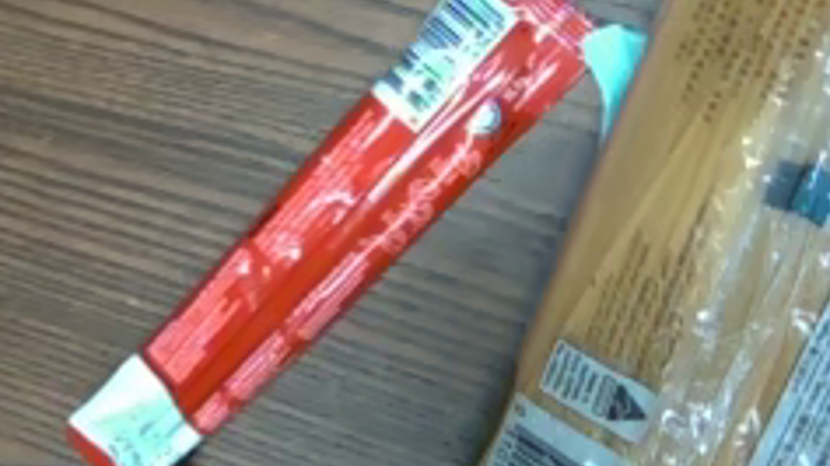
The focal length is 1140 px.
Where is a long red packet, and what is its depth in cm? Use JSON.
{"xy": [492, 68], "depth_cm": 23.9}
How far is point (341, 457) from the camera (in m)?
0.27
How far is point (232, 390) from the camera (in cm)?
26.5
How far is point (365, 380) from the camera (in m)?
0.26
